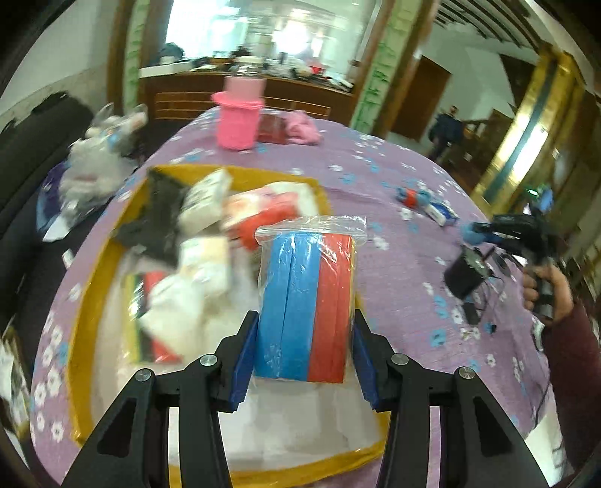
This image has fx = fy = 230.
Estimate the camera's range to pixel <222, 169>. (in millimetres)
261 mm.
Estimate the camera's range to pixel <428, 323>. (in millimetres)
246 mm.
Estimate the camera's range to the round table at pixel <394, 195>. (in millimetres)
437 mm.
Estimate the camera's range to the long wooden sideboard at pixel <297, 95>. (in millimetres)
958 mm.
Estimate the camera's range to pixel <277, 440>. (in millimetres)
135 mm.
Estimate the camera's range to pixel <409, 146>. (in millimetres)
3341 mm.
